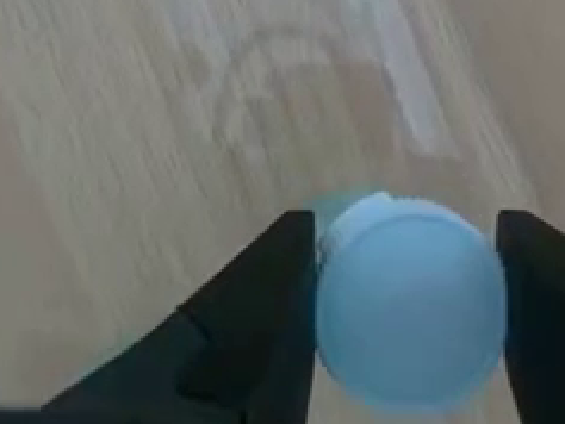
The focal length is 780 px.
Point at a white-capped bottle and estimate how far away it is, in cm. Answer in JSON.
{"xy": [408, 306], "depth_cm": 9.6}
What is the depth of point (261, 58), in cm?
16.1
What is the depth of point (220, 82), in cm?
16.1
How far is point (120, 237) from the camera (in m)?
0.160
